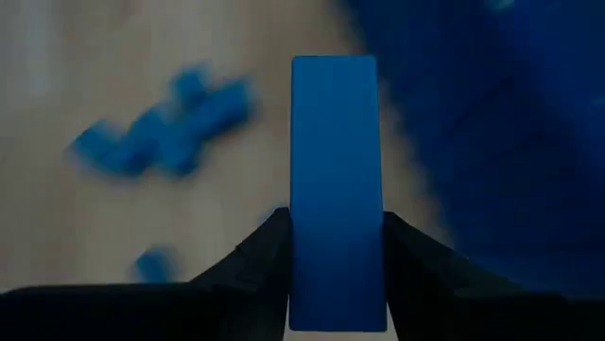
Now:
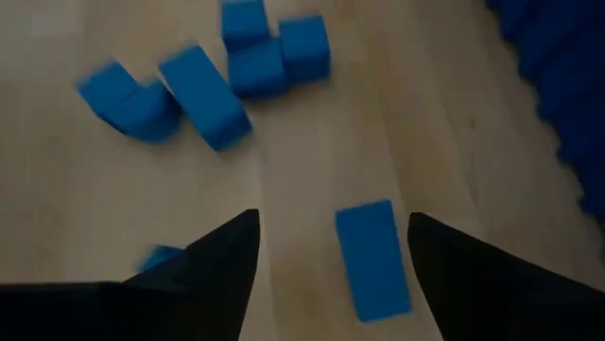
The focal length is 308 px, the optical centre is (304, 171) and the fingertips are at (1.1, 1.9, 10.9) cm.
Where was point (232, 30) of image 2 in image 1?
[185, 93]
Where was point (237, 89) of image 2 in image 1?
[193, 134]
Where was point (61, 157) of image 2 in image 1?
[60, 195]
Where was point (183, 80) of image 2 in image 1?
[157, 131]
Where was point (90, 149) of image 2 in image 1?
[83, 186]
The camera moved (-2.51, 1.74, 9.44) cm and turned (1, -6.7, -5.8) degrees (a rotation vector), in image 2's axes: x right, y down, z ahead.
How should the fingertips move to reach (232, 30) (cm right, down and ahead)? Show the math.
Same point in image 1: (185, 93)
Lens distortion: small
Without the rotation = (185, 93) rotated by (-1, 6.7, 5.8) degrees = (233, 92)
Shift in y = 92 - 30 = 62 px
Pixels from centre = 92 - 171 = -79 px
Depth = (focal length · move down - pixels from centre · move ahead) / shift = (308 · 1.74 - (-79) · 9.44) / 62 = (535.92 - (-745.76)) / 62 = 1281.68 / 62 = 20.7 cm
Right of the camera = (x - centre x) · depth / focal length = (232 - 304) · 20.7 / 308 = -4.8 cm
Down from the camera = (y - centre y) · depth / focal length = (30 - 171) · 20.7 / 308 = -9.5 cm
Offset = (right, down, depth) - fingertips = (-4.8, -9.5, 20.7) - (1.1, 1.9, 10.9) = (-5.9, -11.4, 9.8) cm
Between the fingers? no
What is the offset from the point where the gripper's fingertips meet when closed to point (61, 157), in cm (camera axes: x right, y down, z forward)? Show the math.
Same point in image 1: (60, 195)
Lens distortion: small
Without the rotation = (60, 195) rotated by (-1, 6.7, 5.8) degrees = (112, 177)
Shift in x = 112 - 61 = 51 px
Pixels from centre = 112 - 304 = -192 px
Depth = (focal length · move right - pixels from centre · move ahead) / shift = (308 · (-2.51) - (-192) · 9.44) / 51 = (-773.08 - (-1812.48)) / 51 = 1039.4 / 51 = 20.4 cm
Right of the camera ≈ -16.3 cm
Down from the camera ≈ -0.9 cm
Offset = (right, down, depth) - fingertips = (-16.3, -0.9, 20.4) - (1.1, 1.9, 10.9) = (-17.4, -2.8, 9.5) cm
Between the fingers? no
